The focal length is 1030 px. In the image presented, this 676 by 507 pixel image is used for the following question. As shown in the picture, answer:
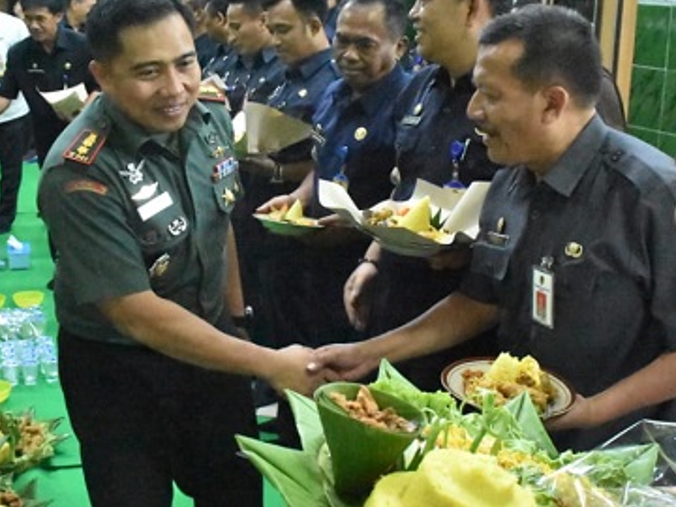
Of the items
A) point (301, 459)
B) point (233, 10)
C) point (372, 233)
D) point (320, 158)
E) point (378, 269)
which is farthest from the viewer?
point (233, 10)

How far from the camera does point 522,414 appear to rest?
176 cm

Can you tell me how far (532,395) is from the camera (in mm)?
1904

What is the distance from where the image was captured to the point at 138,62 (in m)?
2.04

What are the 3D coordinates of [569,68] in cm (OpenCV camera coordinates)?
(47, -37, 208)

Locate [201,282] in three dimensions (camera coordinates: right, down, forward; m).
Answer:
(-0.29, 0.06, 2.22)

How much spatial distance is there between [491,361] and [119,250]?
81 cm

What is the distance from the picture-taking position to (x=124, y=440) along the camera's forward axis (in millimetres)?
2137

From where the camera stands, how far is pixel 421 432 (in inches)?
59.5

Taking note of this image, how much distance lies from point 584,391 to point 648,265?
29 cm

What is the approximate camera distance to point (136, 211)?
206cm

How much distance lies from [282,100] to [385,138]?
98 centimetres

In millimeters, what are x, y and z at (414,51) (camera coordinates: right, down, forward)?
(609, -1621, 8280)

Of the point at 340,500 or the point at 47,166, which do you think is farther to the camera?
the point at 47,166

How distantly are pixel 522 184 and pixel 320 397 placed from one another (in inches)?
35.7

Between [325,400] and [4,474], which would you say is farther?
[4,474]

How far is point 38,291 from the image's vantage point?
16.9 ft

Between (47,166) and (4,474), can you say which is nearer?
(47,166)

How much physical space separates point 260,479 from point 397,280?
85 centimetres

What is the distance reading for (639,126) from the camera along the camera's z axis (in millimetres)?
5531

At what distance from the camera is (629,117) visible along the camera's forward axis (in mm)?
5541

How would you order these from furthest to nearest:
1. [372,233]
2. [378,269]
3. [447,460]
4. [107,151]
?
[378,269] → [372,233] → [107,151] → [447,460]

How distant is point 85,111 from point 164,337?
1.67 feet
